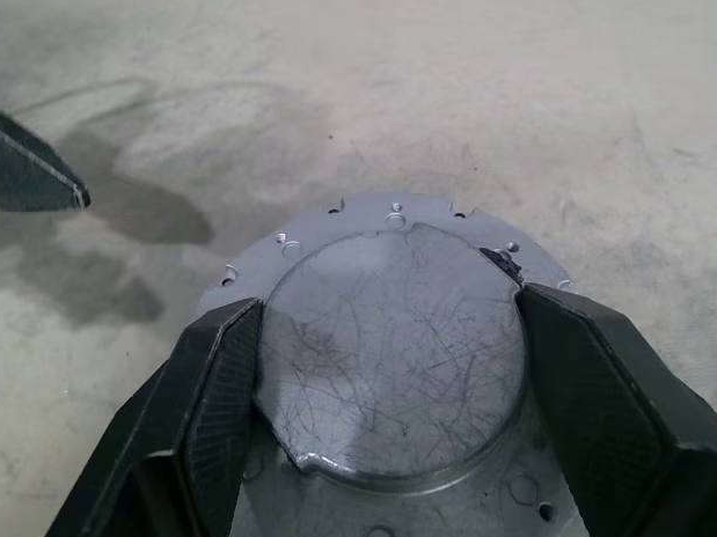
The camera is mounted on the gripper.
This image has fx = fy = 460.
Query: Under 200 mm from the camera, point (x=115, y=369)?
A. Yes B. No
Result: A. Yes
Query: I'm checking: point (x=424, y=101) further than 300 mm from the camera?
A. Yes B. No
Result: B. No
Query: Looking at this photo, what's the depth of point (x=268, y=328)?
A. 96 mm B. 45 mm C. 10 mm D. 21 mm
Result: A. 96 mm
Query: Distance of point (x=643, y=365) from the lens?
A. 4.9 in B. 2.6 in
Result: B. 2.6 in
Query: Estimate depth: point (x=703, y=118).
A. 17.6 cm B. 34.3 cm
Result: A. 17.6 cm
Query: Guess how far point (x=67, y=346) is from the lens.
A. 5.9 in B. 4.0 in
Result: A. 5.9 in
